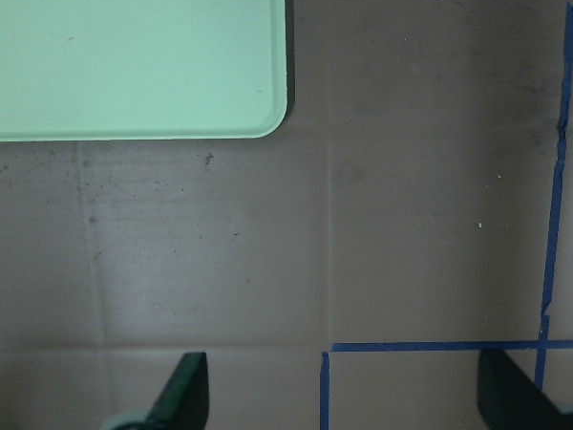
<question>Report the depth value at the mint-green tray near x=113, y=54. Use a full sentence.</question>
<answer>The distance between the lens and the mint-green tray is 42 centimeters.</answer>
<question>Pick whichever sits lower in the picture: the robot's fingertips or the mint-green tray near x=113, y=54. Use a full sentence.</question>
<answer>The robot's fingertips are lower in the picture.</answer>
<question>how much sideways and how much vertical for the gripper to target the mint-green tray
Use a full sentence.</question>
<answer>Depth aside, aligning with the mint-green tray needs a move of 20 centimeters left and 17 centimeters up.</answer>
